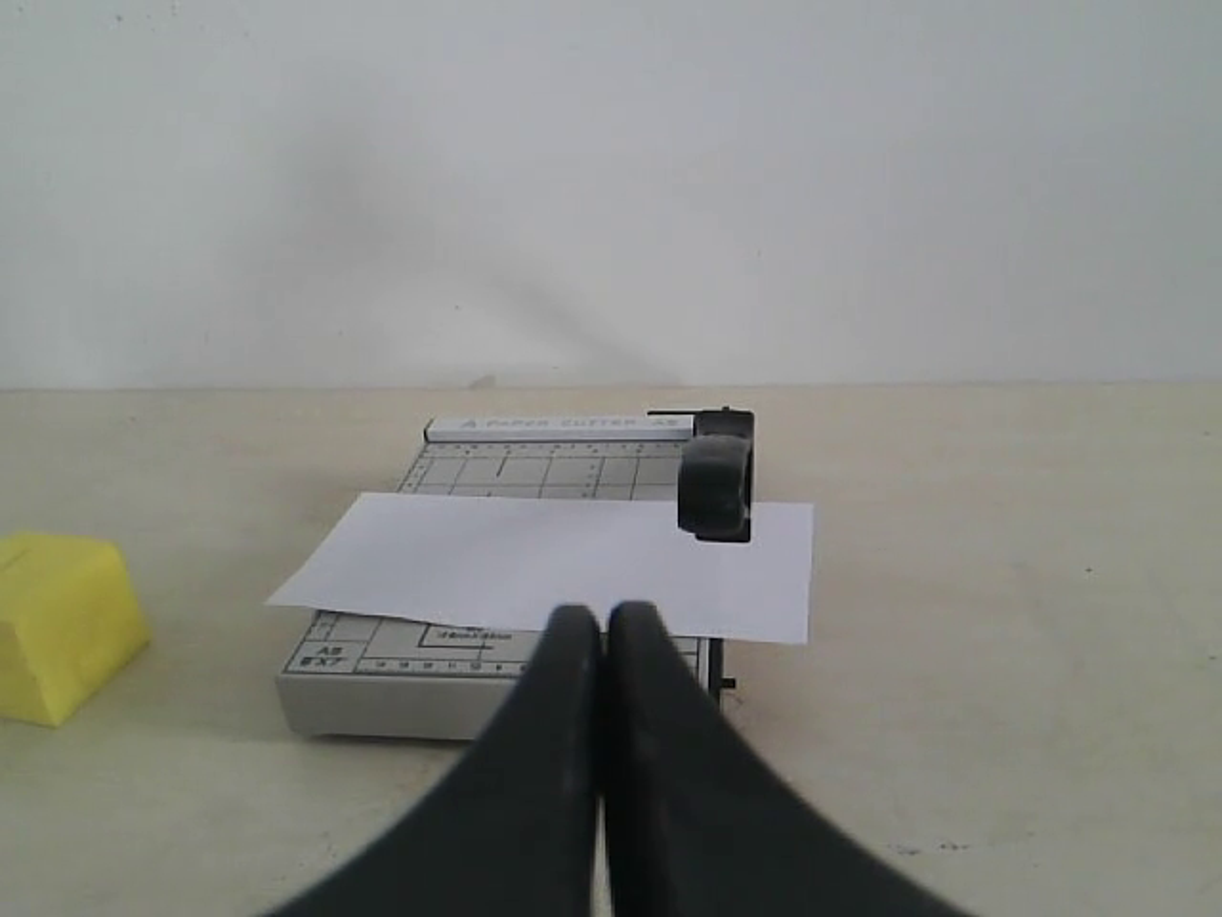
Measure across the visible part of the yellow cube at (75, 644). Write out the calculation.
Actual size: about 7.9 cm
Edges: (75, 537), (75, 709)
Apparent size = 709 - 537 = 172 px
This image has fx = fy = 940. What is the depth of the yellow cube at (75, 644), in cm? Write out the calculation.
Distance = focal length * actual size / apparent size = 940 * 7.9 / 172 = 43.2 cm
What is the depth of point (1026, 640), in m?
0.431
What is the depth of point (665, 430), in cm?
55.1
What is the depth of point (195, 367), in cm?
77.3
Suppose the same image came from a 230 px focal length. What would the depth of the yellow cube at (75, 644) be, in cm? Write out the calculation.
Distance = focal length * actual size / apparent size = 230 * 7.9 / 172 = 10.6 cm
